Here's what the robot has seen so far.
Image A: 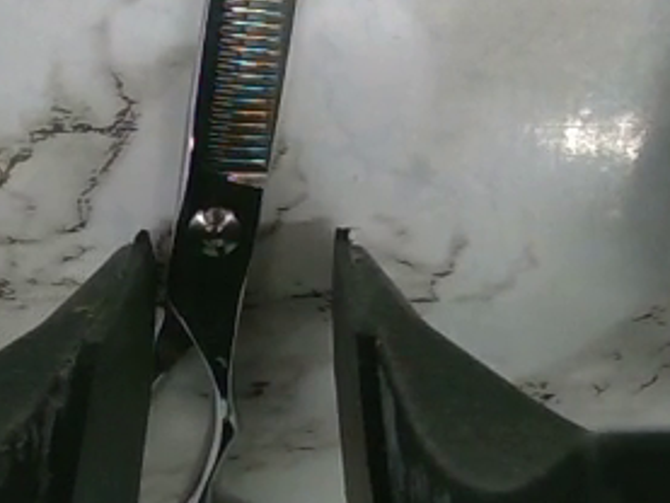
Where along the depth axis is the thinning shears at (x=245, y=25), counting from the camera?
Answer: 13.6 centimetres
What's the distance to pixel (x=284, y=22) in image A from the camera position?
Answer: 13.7 centimetres
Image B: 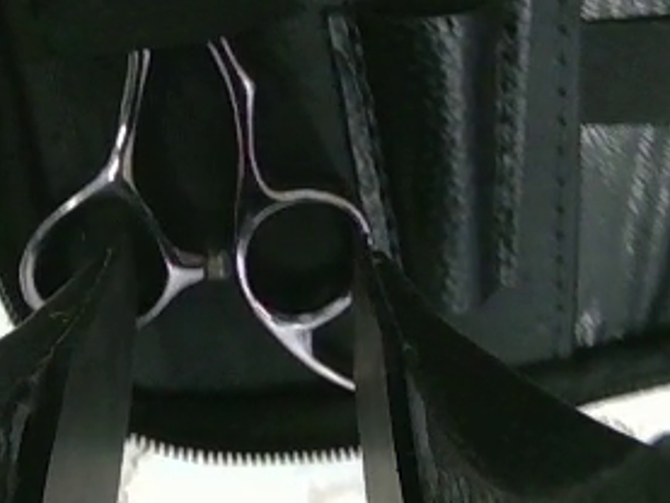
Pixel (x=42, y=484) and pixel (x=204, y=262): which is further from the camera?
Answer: Pixel (x=204, y=262)
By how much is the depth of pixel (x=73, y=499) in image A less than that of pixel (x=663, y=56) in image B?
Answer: 5.7 centimetres
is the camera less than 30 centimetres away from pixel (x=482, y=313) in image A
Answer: Yes
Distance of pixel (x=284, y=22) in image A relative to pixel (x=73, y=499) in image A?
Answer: 7.5 centimetres
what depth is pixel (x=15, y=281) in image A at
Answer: 15.4 centimetres
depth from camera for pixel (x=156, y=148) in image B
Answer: 14.9 centimetres
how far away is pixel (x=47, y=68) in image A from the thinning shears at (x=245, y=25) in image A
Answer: 3.1 centimetres
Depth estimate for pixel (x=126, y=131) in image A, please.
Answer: 14.4 centimetres
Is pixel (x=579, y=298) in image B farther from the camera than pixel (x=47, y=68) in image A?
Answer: Yes
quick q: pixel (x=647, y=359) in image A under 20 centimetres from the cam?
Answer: Yes
